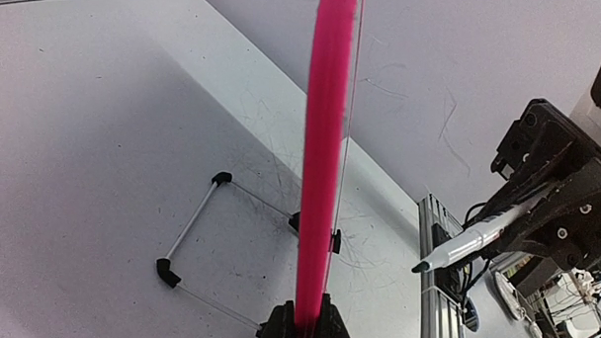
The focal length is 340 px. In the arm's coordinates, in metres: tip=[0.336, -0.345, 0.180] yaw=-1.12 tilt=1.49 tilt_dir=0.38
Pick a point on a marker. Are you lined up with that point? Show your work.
Marker: pixel (474, 238)
Going straight down, the gripper lands: below the picture
Error right in the picture ≈ 0.048 m
Error up in the picture ≈ 0.027 m
Picture right, in the arm's axes = (cos(yaw), sin(yaw)) = (cos(-1.12), sin(-1.12)) = (0.436, -0.900)
Picture up, in the arm's axes = (-sin(yaw), cos(yaw)) = (0.900, 0.436)
Move = error right * picture right + error up * picture up = 0.048 * (0.436, -0.900) + 0.027 * (0.900, 0.436) = (0.045, -0.031) m
Target = tip + move = (0.336, -0.345) + (0.045, -0.031) = (0.381, -0.376) m
Length of the move = sqrt(0.045^2 + (-0.031)^2) = 0.055 m
Lined up (within 0.02 m)? 0.055 >= 0.02, so no
